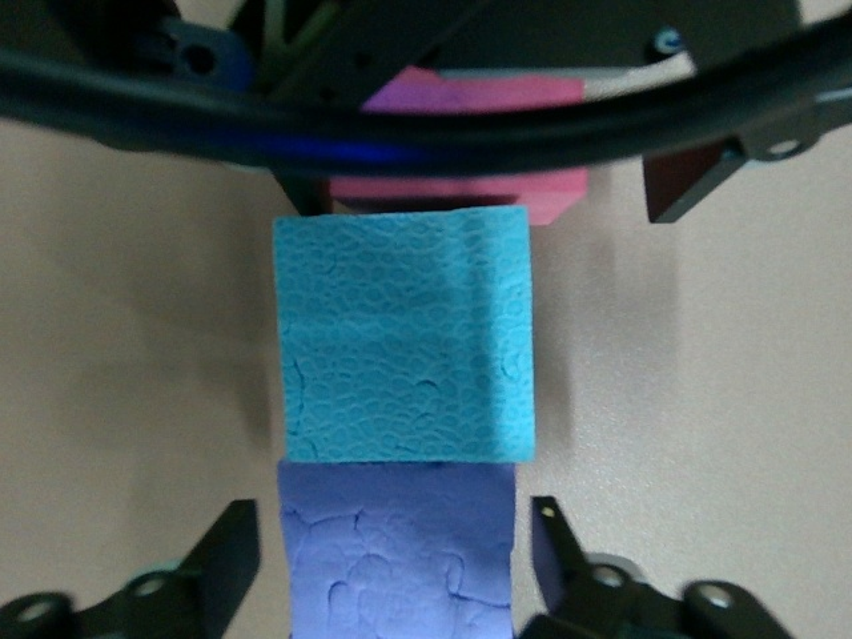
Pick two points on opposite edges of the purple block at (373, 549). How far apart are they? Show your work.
True size: about 5.4 cm
Opposite edges: (286, 549), (510, 549)
Size in pixels = 510 - 286 = 224 px
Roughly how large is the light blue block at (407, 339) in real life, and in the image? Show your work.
True size: about 5.7 cm
Opposite edges: (282, 346), (530, 333)
Size in pixels = sqrt((530 - 282)^2 + (346 - 333)^2) = 248 px
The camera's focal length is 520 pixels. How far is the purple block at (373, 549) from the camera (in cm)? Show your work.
Depth = focal length * true size / size in pixels = 520 * 5.4 / 224 = 12.5 cm
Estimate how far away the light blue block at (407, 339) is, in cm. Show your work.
Depth = focal length * true size / size in pixels = 520 * 5.7 / 248 = 12.0 cm
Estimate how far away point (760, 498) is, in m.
0.173
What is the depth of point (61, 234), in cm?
18.8
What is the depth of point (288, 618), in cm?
18.8
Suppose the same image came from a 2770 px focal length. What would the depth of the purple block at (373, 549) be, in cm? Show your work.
Depth = focal length * true size / size in pixels = 2770 * 5.4 / 224 = 66.8 cm
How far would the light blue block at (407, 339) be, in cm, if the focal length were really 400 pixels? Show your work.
Depth = focal length * true size / size in pixels = 400 * 5.7 / 248 = 9.2 cm
